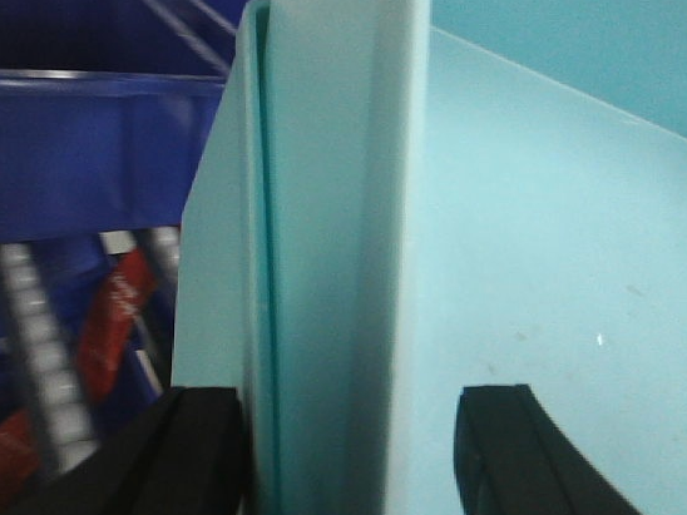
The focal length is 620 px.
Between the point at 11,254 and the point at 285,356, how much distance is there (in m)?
0.556

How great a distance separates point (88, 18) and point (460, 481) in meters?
0.891

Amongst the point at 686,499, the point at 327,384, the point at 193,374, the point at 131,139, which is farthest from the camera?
the point at 131,139

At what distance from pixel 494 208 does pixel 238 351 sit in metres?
0.129

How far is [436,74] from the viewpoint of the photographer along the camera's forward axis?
223 millimetres

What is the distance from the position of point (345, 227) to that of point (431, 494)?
0.117 meters

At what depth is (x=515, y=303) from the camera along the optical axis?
220 mm

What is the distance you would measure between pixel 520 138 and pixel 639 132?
0.074 metres

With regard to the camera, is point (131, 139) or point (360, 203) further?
point (131, 139)

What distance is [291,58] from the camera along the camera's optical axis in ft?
0.433

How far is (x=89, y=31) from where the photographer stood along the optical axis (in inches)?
33.05

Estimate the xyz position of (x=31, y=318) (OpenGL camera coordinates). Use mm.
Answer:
(-271, -53, -544)

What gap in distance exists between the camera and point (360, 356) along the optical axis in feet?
0.300

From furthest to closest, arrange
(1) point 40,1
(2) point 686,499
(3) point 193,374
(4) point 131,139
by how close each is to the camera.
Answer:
(1) point 40,1
(4) point 131,139
(2) point 686,499
(3) point 193,374

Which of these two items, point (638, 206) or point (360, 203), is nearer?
point (360, 203)

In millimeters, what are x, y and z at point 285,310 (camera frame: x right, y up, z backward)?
(-11, -10, -113)

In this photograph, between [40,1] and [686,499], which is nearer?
[686,499]

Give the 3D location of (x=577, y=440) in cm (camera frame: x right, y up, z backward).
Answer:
(8.1, -6.4, -21.9)

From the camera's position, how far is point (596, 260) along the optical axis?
244 mm

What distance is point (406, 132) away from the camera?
8.8 centimetres

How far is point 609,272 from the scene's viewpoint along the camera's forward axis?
0.808 ft

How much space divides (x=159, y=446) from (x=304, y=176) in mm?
52

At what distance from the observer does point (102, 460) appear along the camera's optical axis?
83mm
